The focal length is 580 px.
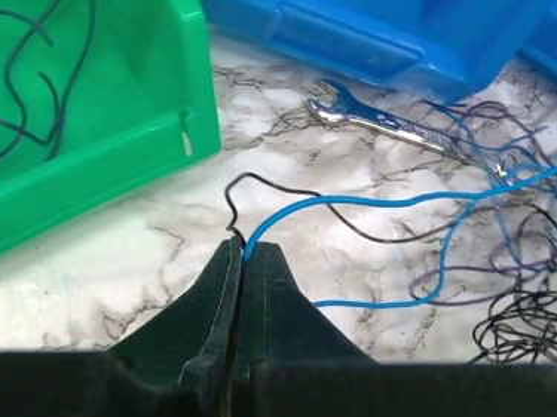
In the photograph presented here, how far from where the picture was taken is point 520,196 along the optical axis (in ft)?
1.132

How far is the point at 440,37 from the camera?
1.033ft

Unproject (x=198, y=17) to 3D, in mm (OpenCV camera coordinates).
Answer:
(-29, -70, 210)

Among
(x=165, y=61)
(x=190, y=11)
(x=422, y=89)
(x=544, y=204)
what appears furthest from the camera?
(x=544, y=204)

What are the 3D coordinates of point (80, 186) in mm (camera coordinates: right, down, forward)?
(-75, -9, 220)

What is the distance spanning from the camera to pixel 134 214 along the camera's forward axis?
10.40 inches

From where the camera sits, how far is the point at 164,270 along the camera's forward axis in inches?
10.34

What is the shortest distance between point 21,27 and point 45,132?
2.05 inches

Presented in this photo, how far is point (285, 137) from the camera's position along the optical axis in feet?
0.985

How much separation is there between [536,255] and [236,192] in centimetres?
18.2

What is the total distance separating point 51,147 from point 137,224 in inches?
2.00

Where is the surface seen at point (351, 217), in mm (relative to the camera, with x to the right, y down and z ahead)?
(38, 4, 302)

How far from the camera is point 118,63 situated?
273mm

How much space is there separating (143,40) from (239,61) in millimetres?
69

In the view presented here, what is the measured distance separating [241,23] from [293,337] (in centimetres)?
20.8

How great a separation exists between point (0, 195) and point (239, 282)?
12.9 cm

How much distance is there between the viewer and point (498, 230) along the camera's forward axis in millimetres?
333

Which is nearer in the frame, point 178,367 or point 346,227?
point 178,367

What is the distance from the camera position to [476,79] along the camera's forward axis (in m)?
0.282

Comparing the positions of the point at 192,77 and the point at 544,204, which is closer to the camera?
the point at 192,77

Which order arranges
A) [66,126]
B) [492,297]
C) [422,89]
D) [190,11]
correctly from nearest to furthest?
[190,11], [66,126], [422,89], [492,297]

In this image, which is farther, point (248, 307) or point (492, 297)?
point (492, 297)

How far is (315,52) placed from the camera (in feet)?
0.937
